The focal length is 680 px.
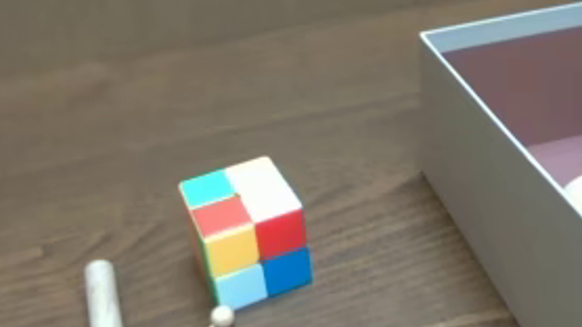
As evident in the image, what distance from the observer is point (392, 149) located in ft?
1.444

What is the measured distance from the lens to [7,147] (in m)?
0.496

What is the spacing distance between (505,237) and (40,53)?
1.445 feet

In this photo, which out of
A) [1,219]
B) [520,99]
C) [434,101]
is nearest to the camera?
[434,101]

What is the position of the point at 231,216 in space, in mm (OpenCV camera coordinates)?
(-28, 25, 321)

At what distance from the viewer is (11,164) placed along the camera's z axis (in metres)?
0.476

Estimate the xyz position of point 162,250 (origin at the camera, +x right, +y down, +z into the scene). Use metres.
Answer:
(-0.072, 0.048, 0.385)

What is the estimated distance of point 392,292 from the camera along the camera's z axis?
0.339 meters

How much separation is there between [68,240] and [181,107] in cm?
15.3

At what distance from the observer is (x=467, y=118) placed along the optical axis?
31.9 cm

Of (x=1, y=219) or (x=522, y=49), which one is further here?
(x=1, y=219)

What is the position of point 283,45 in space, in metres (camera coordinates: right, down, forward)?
(-0.006, -0.103, 0.588)

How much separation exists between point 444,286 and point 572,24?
0.168 meters

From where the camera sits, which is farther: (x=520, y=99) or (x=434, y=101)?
(x=520, y=99)

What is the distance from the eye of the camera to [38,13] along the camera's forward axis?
56.8 cm

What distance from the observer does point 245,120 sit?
0.490m

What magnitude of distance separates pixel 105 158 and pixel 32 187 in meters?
0.051

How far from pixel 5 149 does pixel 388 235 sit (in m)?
0.290

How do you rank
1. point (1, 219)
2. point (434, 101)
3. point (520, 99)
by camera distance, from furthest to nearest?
point (1, 219) > point (520, 99) > point (434, 101)

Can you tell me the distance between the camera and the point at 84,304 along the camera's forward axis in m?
0.355

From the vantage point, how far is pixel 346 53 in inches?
22.18
